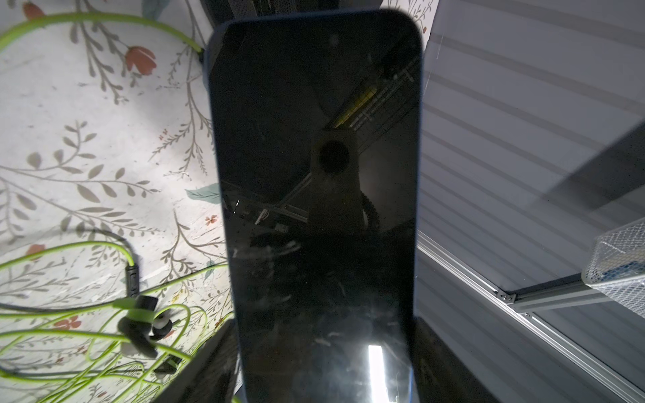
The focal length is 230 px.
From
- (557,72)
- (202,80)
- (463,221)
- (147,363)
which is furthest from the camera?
(463,221)

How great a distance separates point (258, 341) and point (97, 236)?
0.385 feet

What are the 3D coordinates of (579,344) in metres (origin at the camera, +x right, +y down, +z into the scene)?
(0.657, 0.341, 0.574)

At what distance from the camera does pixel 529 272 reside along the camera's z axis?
1.793 ft

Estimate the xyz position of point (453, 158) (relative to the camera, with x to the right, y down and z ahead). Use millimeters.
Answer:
(282, -88, 487)

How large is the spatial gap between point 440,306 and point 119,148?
2.619 ft

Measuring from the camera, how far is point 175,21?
0.105 meters

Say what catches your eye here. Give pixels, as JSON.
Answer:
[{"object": "blue-rimmed phone", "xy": [314, 191]}]

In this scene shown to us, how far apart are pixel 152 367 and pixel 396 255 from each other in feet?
0.963

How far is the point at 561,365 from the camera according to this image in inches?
23.54

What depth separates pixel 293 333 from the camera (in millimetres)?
84

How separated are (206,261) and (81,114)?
0.476 feet

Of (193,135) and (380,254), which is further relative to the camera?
(193,135)

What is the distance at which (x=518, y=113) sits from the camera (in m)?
0.352

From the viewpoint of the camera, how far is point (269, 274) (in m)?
0.080

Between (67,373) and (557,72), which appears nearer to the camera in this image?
(67,373)

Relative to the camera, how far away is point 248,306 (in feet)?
0.271

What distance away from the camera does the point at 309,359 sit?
8.5 cm
